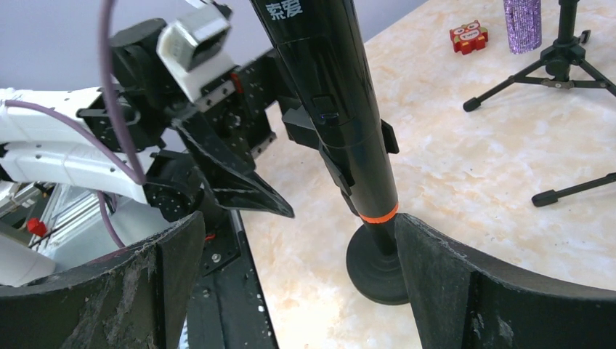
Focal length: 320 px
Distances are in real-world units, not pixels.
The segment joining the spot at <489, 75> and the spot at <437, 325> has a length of 19.6 inches.
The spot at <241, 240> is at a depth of 19.5 inches.
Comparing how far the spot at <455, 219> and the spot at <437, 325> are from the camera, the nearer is the spot at <437, 325>.
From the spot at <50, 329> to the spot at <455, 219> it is 14.8 inches.
